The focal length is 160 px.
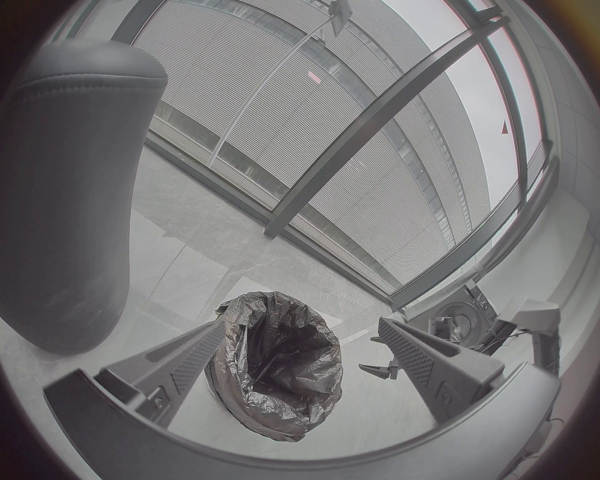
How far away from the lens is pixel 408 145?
0.691 m

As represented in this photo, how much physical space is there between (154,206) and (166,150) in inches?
15.23

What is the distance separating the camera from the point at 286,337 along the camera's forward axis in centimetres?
32.4

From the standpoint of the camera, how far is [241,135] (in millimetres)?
674

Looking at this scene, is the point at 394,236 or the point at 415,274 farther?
the point at 415,274

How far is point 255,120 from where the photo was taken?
2.085 feet

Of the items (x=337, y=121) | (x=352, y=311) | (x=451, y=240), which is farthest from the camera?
(x=451, y=240)

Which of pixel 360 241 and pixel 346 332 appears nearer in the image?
pixel 346 332

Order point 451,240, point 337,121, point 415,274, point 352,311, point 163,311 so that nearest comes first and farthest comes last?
point 163,311
point 337,121
point 352,311
point 451,240
point 415,274

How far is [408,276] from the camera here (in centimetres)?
136.6

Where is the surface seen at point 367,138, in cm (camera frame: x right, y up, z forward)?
(28.6, 44.1, 60.0)

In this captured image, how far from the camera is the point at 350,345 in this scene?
28.19 inches

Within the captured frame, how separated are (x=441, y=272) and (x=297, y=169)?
1.570 m

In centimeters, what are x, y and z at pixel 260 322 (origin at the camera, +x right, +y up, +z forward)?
(-7.0, -13.9, 25.6)

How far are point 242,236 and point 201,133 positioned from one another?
0.576 meters

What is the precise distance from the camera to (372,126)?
1.864 feet

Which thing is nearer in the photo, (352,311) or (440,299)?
(352,311)

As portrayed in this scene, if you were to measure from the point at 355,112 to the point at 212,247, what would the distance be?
874 mm

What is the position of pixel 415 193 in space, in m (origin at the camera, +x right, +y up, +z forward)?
(0.715, 0.297, 0.863)

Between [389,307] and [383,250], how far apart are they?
74.2 cm

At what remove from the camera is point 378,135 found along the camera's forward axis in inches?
26.25

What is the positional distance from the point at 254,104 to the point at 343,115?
41.9cm

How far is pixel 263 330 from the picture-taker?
26.8 cm
